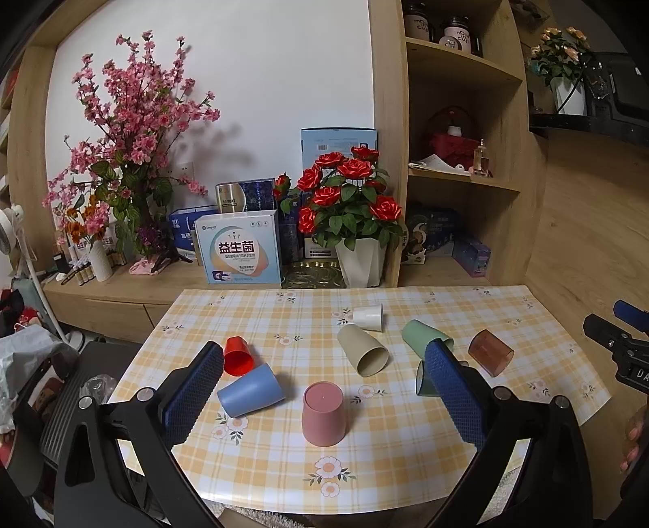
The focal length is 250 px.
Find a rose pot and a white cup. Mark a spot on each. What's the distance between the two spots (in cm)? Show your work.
Rose pot: at (359, 260), depth ≈ 71.3 cm
White cup: at (368, 317), depth ≈ 54.6 cm
Difference across the image ≈ 13.3 cm
Depth difference = 71.3 - 54.6 = 16.7 cm
Straight-line distance = sqrt(difference across the image^2 + depth difference^2) = sqrt(13.3^2 + 16.7^2) = 21.3 cm
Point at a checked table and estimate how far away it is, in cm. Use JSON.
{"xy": [406, 467], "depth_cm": 27.5}
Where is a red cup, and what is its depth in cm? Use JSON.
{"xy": [238, 356], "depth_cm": 47.1}
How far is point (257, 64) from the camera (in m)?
0.717
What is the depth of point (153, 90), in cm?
63.4
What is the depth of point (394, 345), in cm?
52.5
